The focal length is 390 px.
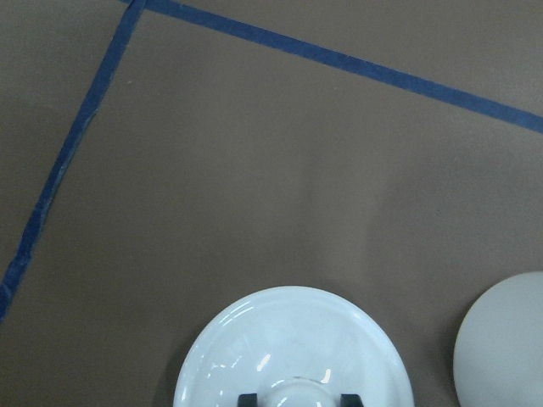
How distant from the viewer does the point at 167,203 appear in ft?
0.689

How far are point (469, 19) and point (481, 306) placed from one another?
166mm

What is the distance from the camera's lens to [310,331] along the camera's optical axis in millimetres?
191

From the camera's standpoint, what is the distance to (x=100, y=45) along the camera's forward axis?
22.9cm

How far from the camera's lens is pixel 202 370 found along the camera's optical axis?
0.188m

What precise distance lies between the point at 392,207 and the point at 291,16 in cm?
12.4

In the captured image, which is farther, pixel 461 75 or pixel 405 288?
pixel 461 75

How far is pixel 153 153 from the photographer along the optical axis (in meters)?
0.214

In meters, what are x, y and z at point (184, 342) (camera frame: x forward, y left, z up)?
(0.201, 0.044, -0.071)

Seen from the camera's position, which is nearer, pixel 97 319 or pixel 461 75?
pixel 97 319

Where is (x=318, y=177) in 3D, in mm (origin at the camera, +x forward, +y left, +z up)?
(216, -26, 15)

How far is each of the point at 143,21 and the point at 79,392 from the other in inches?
8.08

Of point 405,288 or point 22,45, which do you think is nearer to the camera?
point 405,288

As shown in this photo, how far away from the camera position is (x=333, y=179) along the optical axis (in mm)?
216

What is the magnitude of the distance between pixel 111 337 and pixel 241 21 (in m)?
0.188

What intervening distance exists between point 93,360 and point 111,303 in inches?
1.15

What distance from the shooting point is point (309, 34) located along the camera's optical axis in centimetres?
22.8

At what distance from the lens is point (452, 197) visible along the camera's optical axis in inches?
8.48

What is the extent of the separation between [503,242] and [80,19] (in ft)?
0.890

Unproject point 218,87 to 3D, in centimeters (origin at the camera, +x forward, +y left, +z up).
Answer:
(22.4, 3.0, 6.7)

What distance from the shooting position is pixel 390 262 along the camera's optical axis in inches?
8.24
